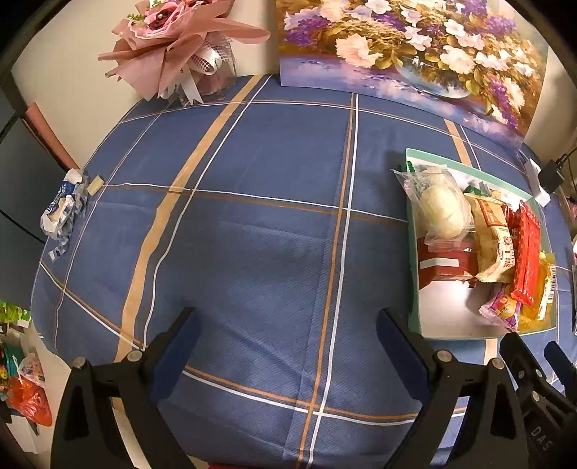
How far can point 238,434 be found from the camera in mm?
153

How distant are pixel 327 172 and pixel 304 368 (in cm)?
22.5

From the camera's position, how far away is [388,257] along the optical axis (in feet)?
0.71

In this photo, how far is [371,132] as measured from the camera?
29.7 cm

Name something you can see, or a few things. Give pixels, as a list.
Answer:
- pink bouquet [180,39]
- crumpled wrapper [62,213]

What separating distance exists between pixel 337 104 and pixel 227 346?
0.41 meters

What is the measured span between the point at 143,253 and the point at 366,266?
0.27m

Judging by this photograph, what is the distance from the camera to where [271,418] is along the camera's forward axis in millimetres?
161

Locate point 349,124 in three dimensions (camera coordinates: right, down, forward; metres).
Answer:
(0.100, -0.198, 0.308)

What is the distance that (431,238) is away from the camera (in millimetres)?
185

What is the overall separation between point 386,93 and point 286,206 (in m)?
0.34

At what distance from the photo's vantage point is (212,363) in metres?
0.19

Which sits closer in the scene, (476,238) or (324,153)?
(476,238)

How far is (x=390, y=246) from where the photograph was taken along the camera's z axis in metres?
0.22

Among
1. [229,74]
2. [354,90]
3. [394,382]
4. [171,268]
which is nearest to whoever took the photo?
[394,382]

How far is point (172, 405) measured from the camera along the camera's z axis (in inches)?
6.54

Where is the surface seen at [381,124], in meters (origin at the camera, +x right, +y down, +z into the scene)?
(0.156, -0.206, 0.306)
